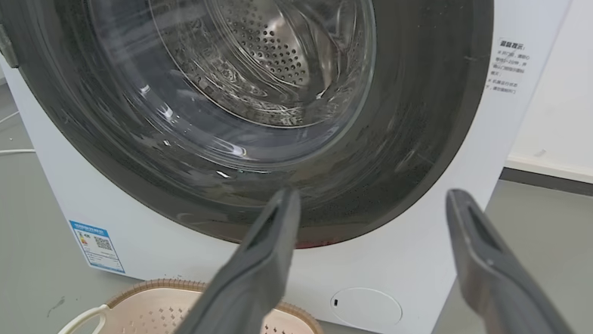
(1) Which is nearer to us in this shot, point column 121, row 199 or point column 237, row 282? Answer in a sentence.
Solution: I'd say point column 237, row 282.
(2) What's farther from the viewpoint: point column 257, row 278 or point column 588, row 13? Tell me briefly.
Solution: point column 588, row 13
(3) From the viewpoint of this shot, is point column 338, row 279 under 23 centimetres away? Reply YES or NO.
Solution: NO
(4) Quick one: depth of point column 84, row 32? Tell me briefly.
Solution: Approximately 44.9 centimetres.
(5) I'd like the distance from the camera to point column 340, row 165. Tell me briefly.
Solution: 41.7 centimetres.
(6) Let me check the distance from point column 84, row 32 to point column 257, row 278. Tell me briefly.
Solution: roughly 45.1 centimetres
